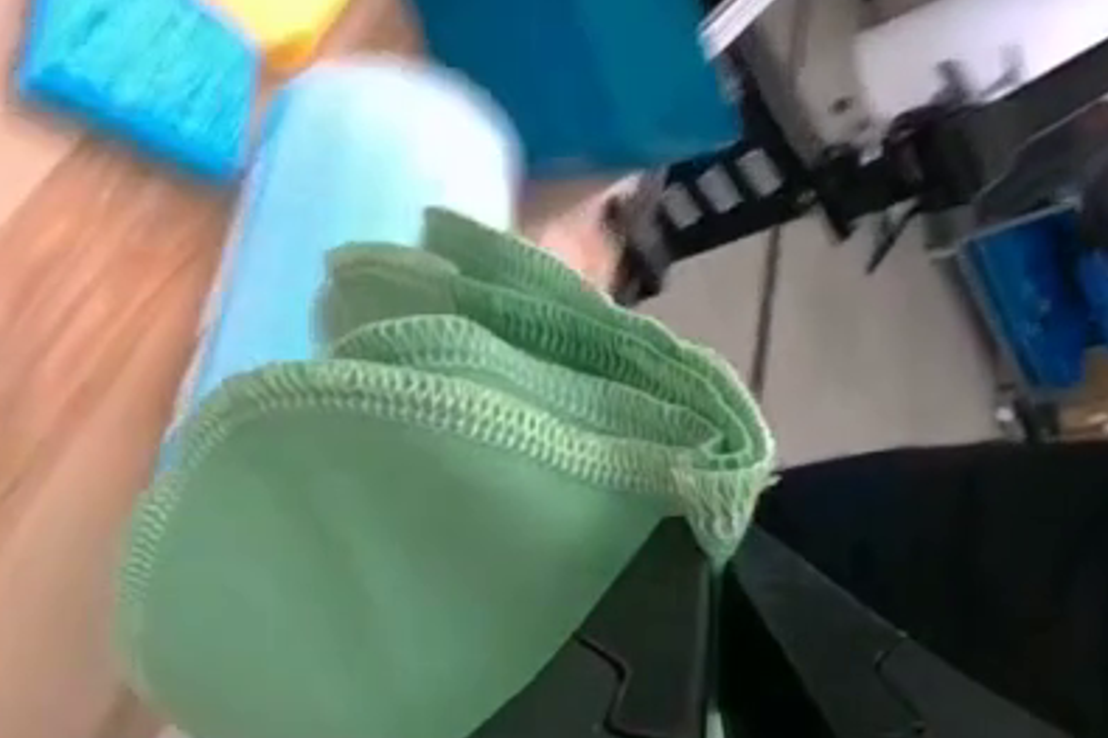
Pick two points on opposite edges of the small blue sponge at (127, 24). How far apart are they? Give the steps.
Actual size: about 6.6 cm
Endpoints: (35, 3), (254, 54)
Size in pixels = sqrt((254 - 35)^2 + (54 - 3)^2) = 225 px
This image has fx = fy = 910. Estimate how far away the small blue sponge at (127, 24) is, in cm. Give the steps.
Distance = focal length * actual size / size in pixels = 910 * 6.6 / 225 = 26.7 cm
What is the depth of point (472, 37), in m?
0.398
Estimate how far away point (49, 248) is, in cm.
25.3
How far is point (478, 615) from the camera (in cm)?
11.2
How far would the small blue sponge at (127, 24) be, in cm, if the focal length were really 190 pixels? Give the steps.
Distance = focal length * actual size / size in pixels = 190 * 6.6 / 225 = 5.6 cm
